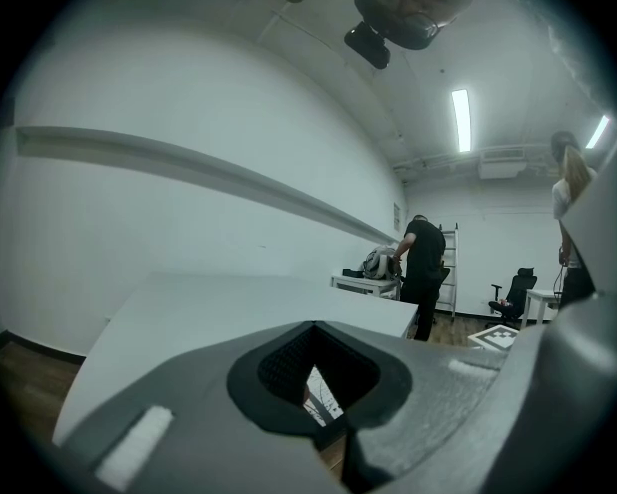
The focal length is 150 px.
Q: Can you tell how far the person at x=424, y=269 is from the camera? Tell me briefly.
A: Depth: 1.09 metres.
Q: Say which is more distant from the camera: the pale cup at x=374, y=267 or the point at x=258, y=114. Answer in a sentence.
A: I don't see a pale cup.
